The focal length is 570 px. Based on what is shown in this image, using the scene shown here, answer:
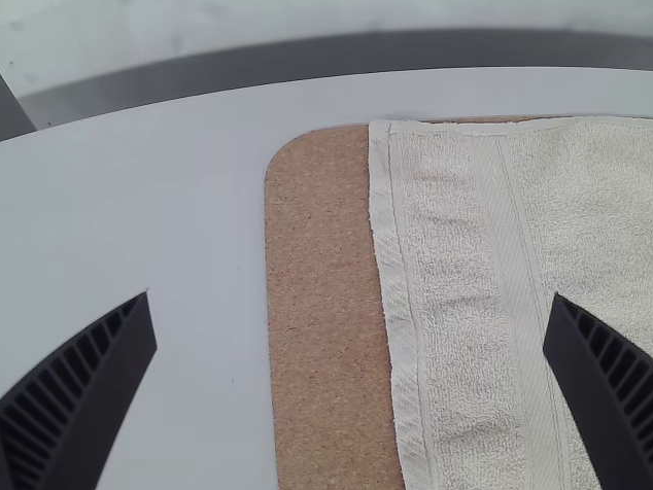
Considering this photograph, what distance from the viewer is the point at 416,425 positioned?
265 millimetres

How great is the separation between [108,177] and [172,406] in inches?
6.21

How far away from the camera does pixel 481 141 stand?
33.5cm

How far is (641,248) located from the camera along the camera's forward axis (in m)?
0.296

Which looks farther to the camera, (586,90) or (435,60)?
(435,60)

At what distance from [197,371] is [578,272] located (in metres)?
0.216

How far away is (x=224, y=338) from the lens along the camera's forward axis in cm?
29.5

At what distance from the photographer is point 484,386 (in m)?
0.271

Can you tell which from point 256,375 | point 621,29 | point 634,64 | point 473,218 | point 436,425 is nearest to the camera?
point 436,425

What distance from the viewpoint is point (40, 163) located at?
1.175 feet

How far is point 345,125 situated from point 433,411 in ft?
0.596

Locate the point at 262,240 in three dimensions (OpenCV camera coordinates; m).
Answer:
(-0.036, -0.003, 0.318)

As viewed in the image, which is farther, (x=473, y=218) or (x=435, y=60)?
(x=435, y=60)

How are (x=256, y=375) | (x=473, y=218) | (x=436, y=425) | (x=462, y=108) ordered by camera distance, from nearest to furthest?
(x=436, y=425)
(x=256, y=375)
(x=473, y=218)
(x=462, y=108)

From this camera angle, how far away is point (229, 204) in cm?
33.0

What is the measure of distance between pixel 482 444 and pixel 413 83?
23.3cm

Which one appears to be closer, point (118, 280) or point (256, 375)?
point (256, 375)

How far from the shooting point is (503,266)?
0.978 feet

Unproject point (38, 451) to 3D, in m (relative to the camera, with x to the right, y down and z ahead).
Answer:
(-0.049, 0.034, 0.077)

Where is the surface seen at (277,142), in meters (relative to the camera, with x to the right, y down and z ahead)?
(-0.031, -0.063, 0.347)

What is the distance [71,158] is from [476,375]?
0.977 feet

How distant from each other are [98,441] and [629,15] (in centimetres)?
79.1

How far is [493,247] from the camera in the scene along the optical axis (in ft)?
0.995
